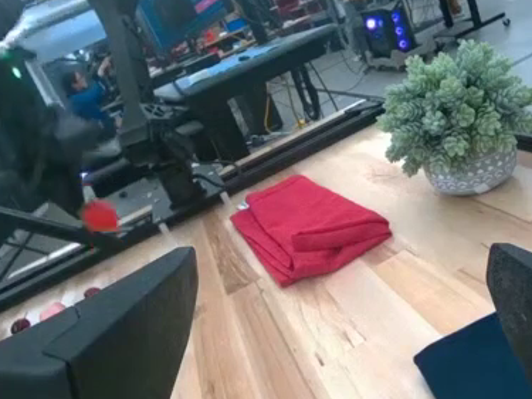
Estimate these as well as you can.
The off-center distance of the bushy green plant at column 454, row 118 from the gripper centerline is 12 centimetres right.
Right now, the red cloth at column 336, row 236 is 36 centimetres from the gripper tips.
Counting only the direction the gripper points, the bushy green plant at column 454, row 118 is ahead of the jaw tips by 30 centimetres.
